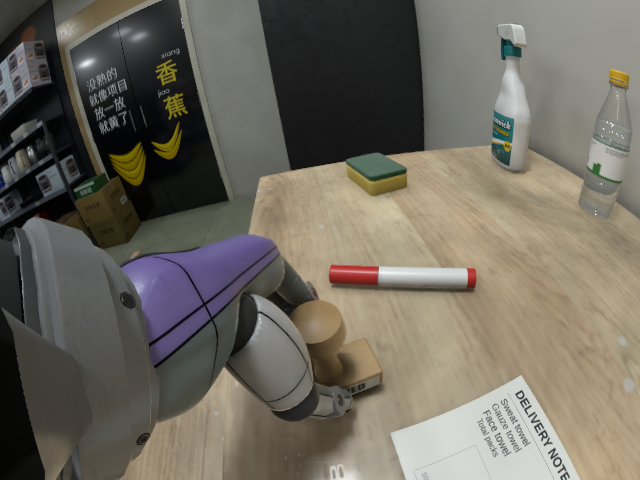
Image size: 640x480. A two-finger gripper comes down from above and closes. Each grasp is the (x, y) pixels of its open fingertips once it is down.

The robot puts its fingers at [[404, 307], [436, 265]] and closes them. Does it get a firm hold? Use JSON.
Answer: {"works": true}

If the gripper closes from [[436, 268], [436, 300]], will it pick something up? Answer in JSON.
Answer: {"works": true}

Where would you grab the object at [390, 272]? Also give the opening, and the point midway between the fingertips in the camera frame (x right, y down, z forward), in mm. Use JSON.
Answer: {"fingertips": [[419, 306], [423, 264]], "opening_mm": 54, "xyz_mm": [92, 40, 242]}

